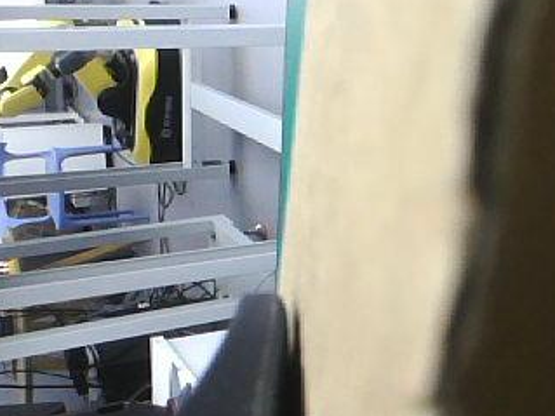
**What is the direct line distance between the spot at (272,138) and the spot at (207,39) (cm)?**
45 cm

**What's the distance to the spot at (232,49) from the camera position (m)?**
2.78 m

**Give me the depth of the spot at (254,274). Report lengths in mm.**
2334 mm

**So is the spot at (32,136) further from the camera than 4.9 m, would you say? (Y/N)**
N

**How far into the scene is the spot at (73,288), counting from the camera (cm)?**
191 cm

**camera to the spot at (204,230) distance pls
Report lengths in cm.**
284 cm

